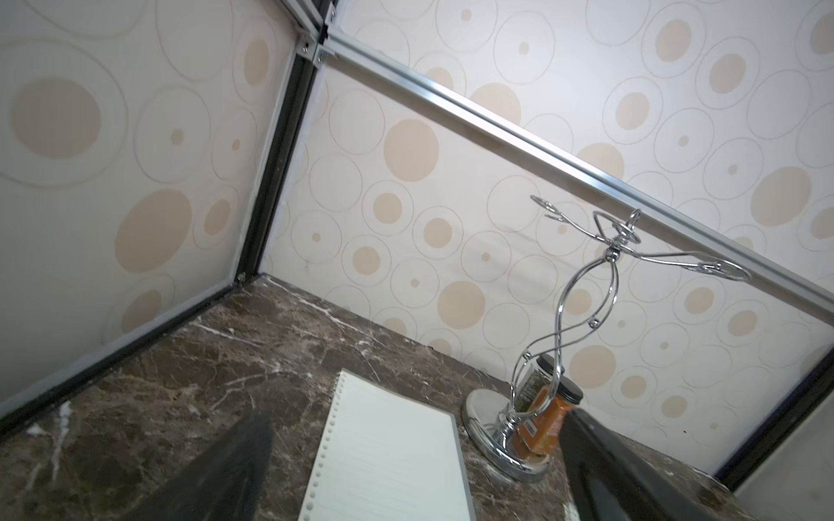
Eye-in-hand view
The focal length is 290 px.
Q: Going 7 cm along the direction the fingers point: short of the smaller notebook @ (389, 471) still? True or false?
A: True
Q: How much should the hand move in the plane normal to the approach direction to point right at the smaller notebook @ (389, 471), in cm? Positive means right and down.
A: -2.7, 25.4
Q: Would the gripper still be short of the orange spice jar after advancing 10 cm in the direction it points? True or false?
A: True
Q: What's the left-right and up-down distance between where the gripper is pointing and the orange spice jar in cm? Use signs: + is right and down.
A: 18.1, 31.4
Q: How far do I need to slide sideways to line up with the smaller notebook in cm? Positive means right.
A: -2.7
